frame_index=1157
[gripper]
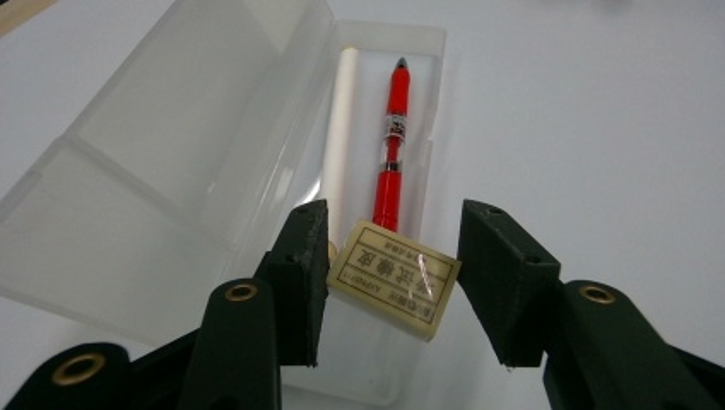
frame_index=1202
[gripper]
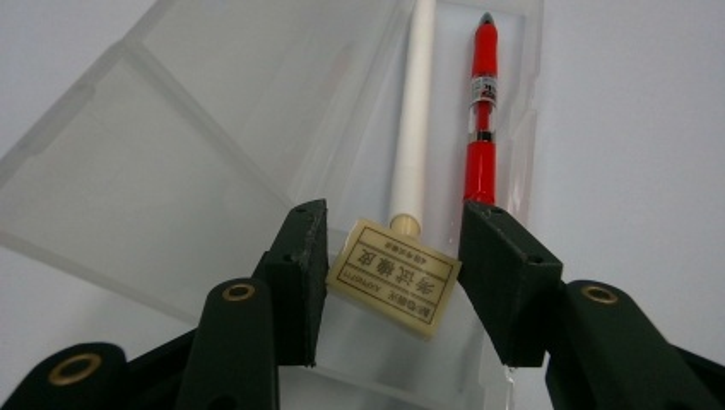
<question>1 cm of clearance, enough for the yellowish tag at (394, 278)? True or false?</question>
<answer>False.</answer>
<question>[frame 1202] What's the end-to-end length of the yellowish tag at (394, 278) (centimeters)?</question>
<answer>2.9</answer>
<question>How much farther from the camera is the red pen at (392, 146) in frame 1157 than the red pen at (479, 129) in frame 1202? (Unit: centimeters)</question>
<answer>3.5</answer>
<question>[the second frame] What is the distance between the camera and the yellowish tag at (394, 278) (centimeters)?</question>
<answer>9.6</answer>
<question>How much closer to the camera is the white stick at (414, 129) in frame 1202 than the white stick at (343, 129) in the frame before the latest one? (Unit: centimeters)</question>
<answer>4.3</answer>
